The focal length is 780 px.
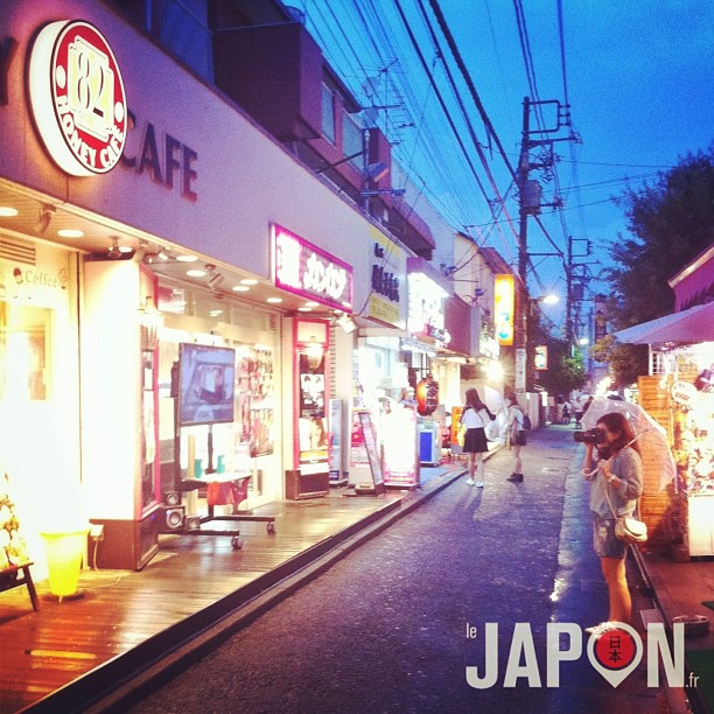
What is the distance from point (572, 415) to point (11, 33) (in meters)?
58.0

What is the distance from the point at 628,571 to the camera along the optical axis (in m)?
9.05

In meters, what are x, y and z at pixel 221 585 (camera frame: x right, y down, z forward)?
(-1.30, 2.18, 7.45)

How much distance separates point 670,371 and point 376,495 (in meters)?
6.28

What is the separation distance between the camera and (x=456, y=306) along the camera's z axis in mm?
28172

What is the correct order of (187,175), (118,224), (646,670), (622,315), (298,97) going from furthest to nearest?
(622,315)
(298,97)
(187,175)
(118,224)
(646,670)

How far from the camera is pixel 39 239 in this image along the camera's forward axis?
7477 mm

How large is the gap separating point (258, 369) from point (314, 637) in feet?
22.4

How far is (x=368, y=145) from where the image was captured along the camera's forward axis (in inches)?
801

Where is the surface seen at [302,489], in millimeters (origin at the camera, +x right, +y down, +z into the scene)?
(-941, 2297, 13523)

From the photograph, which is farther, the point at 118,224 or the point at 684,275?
the point at 684,275

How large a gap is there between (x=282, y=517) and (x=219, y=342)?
2.75m

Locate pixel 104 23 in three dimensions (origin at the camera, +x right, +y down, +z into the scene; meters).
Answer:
(-2.13, -2.81, 6.57)

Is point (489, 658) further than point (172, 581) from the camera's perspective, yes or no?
No

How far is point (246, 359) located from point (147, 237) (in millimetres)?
5127

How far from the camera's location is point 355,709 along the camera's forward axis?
16.3 feet

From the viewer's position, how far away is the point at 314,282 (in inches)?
477

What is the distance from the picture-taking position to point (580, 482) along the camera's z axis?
59.8 feet

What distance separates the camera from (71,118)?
5.92 m

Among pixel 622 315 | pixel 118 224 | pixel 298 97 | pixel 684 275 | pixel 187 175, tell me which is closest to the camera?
pixel 118 224

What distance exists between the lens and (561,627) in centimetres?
678

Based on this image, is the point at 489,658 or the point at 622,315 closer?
the point at 489,658

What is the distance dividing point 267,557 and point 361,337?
9396mm
